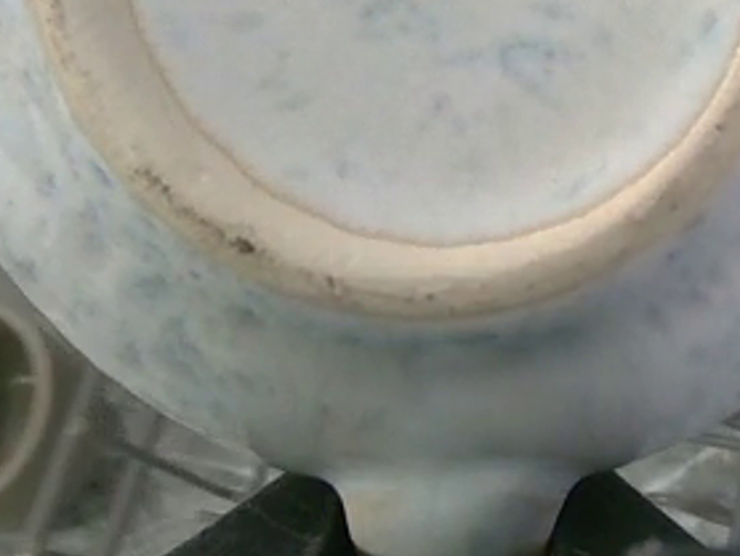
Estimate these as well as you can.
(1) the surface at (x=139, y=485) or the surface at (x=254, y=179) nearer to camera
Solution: surface at (x=254, y=179)
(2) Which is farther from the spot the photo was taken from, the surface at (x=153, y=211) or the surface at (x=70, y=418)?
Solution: surface at (x=70, y=418)
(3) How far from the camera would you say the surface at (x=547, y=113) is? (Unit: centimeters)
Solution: 7.7
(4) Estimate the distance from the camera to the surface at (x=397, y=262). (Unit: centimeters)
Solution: 7.9
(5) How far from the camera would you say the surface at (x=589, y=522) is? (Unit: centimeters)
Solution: 9.1
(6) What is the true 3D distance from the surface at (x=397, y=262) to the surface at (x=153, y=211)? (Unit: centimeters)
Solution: 1.8
